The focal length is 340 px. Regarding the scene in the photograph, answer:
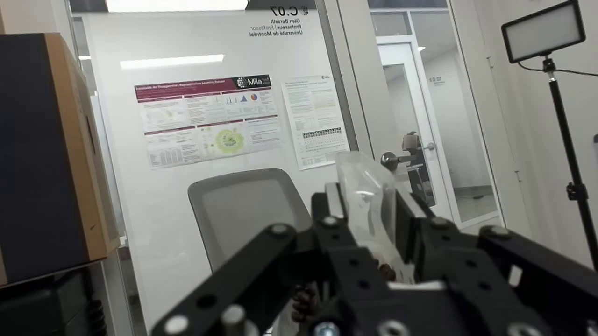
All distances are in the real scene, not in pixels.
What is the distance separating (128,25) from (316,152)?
1.33 meters

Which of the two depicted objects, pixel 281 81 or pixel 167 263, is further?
pixel 281 81

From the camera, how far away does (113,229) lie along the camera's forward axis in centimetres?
89.9

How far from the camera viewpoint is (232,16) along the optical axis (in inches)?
82.00

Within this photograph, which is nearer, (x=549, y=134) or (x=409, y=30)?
(x=549, y=134)

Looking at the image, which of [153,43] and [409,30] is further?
[409,30]

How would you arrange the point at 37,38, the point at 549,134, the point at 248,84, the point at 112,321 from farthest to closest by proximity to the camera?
the point at 248,84
the point at 549,134
the point at 112,321
the point at 37,38

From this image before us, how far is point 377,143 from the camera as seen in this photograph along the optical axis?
1563 mm

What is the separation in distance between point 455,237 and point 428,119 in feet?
9.44

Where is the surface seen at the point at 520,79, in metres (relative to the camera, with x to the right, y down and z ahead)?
(1.122, -0.449, 1.738)

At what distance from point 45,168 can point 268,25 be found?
5.436ft

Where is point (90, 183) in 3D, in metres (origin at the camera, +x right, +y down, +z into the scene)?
(-0.467, 0.034, 0.771)

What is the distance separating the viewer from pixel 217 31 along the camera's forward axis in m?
2.06

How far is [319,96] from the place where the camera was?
2.33 metres

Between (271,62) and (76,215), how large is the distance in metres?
1.63

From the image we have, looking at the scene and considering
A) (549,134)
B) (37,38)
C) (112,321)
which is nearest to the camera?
(37,38)

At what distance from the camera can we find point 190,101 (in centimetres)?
205.3

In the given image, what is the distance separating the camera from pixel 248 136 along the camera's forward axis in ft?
7.12

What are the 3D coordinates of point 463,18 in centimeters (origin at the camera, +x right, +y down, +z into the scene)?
(85.3, -77.6, 177.7)

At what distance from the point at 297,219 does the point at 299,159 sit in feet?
3.59

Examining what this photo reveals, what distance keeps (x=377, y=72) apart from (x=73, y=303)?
1407 millimetres

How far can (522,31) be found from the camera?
0.81 m

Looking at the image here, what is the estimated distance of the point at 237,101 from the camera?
2153 mm
